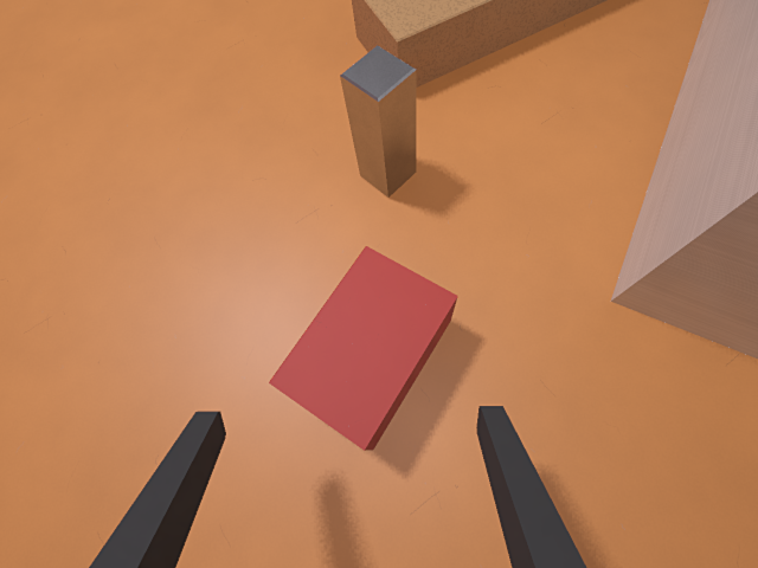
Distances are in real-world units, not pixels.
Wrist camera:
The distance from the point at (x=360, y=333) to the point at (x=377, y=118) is 9 cm.
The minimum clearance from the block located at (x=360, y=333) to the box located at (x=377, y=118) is 5 cm.
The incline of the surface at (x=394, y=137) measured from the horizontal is 90°.
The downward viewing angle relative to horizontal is 68°.
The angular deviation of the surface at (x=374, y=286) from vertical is 90°.
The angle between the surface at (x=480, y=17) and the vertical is 0°.
